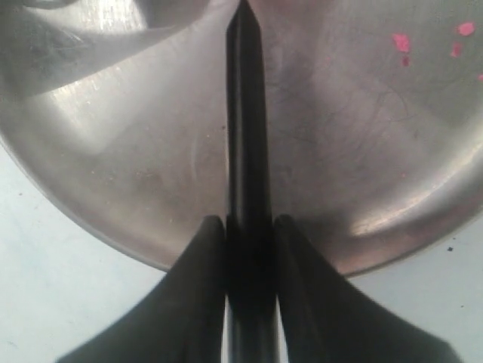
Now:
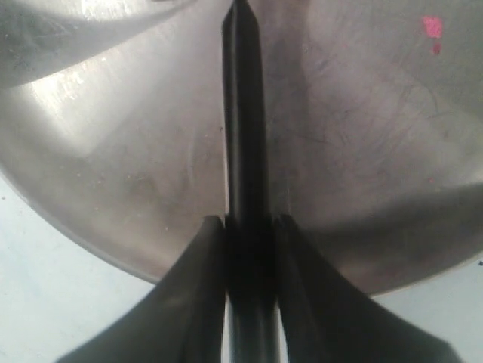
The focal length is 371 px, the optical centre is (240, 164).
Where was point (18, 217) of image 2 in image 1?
[34, 211]
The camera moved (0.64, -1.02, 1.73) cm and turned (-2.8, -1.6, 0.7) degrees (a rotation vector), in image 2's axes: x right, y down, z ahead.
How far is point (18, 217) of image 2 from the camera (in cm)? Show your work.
Match in image 1: (34, 211)
Lens distortion: small
Without the rotation = (34, 211) rotated by (2.8, 1.6, -0.7) degrees = (49, 195)
Parallax in x = 49 − 18 = 31 px
Pixels from centre = 49 − 240 = -191 px
Depth = (focal length × move right − pixels from centre × move ahead) / parallax = (371 × 0.64 − (-191) × 1.73) / 31 = (237.44 − (-330.43)) / 31 = 567.87 / 31 = 18.3 cm
